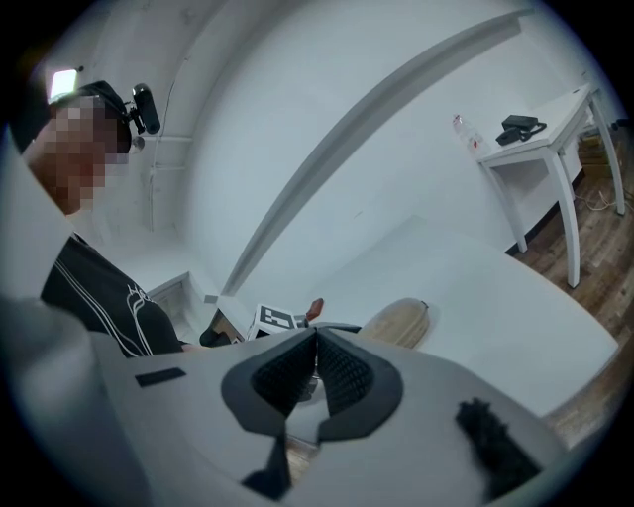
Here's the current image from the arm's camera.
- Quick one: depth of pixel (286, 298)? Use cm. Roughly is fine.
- 151 centimetres
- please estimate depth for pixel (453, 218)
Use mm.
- 733 millimetres
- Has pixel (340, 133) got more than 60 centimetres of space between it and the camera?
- yes
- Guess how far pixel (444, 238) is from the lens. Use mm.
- 367 millimetres
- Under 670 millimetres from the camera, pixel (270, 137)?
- no
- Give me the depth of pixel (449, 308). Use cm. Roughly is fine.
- 19 centimetres
